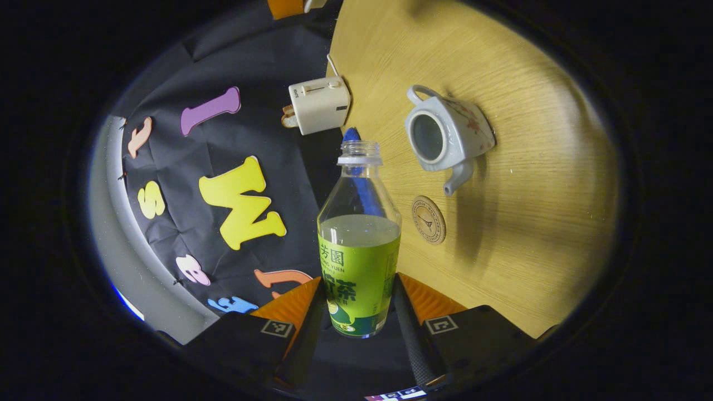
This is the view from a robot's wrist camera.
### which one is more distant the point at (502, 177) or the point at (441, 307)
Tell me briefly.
The point at (502, 177), by depth.

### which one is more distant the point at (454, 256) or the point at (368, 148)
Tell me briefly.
The point at (454, 256), by depth.

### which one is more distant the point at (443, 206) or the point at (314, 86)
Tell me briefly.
The point at (314, 86), by depth.

